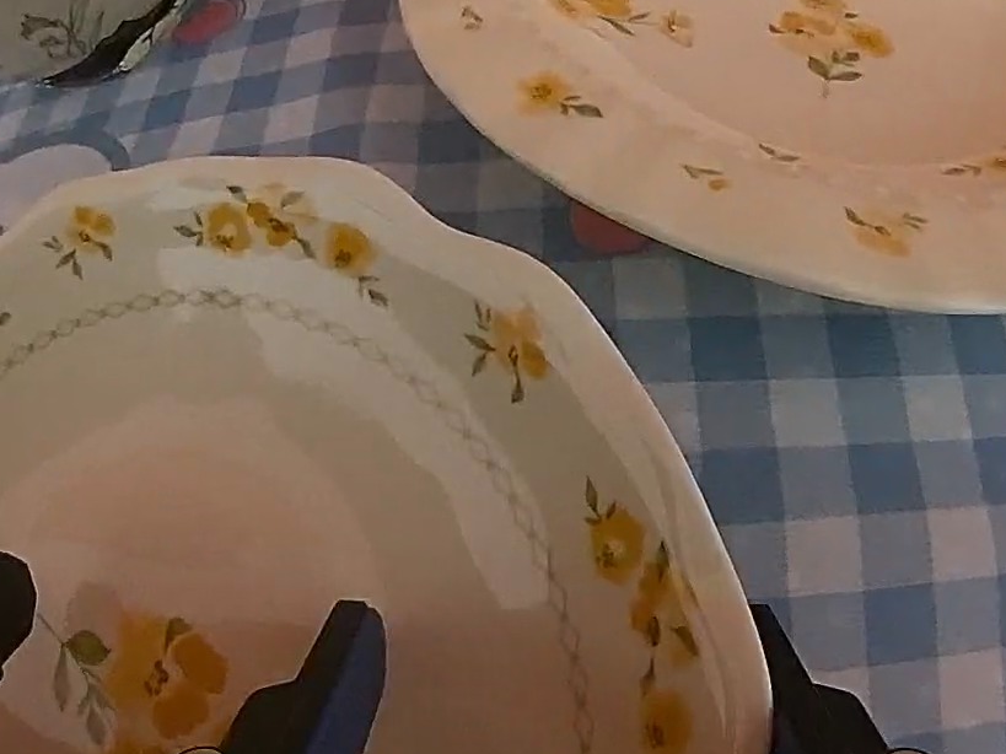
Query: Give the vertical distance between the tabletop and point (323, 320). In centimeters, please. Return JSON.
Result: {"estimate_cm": 2.1}
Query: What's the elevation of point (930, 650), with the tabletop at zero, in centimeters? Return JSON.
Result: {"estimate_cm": 0.0}
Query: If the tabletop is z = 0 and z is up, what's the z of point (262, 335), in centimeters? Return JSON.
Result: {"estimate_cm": 1.8}
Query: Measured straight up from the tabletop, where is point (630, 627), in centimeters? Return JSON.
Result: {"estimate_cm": 2.8}
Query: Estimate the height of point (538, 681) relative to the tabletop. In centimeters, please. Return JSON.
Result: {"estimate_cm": 1.6}
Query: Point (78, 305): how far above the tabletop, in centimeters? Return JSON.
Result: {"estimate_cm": 2.3}
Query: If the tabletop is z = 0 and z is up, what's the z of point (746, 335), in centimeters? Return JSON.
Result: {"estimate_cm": 0.0}
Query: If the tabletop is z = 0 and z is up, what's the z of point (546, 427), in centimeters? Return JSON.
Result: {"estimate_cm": 2.9}
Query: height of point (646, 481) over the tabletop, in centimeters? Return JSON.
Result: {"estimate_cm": 3.7}
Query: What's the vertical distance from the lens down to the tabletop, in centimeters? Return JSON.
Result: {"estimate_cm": 13.6}
